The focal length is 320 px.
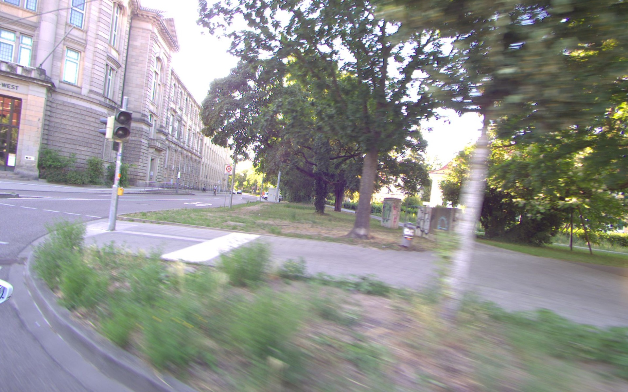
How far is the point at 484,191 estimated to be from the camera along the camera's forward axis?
12.3 feet

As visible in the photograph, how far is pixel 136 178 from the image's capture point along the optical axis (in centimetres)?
3338

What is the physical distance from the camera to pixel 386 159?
1680 centimetres

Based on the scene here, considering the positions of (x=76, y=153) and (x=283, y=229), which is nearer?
(x=283, y=229)

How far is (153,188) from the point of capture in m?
35.7

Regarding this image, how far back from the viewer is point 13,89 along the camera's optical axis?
22406 millimetres

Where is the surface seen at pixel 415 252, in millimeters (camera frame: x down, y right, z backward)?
(1452, 3198, -10277)

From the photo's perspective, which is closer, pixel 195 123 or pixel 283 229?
pixel 283 229

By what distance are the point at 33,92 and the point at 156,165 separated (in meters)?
15.8

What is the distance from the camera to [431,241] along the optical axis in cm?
1329

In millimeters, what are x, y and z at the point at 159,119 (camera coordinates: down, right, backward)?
(-9976, -18933, -39114)

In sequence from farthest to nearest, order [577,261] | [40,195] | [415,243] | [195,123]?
[195,123]
[40,195]
[577,261]
[415,243]

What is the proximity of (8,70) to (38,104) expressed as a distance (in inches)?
99.2

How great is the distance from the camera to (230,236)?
9.79m

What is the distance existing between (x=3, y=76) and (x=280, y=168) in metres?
20.6

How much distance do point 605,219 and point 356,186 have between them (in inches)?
634

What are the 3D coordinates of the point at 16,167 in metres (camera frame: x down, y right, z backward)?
(-2.54, -21.16, -22.84)

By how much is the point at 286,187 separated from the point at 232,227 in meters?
62.4

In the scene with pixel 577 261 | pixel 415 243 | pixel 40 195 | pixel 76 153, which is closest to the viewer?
pixel 415 243

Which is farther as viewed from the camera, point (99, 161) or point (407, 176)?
point (99, 161)

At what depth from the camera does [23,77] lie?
22197 millimetres

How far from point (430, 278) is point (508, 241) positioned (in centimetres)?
1621

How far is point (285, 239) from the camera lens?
1004cm
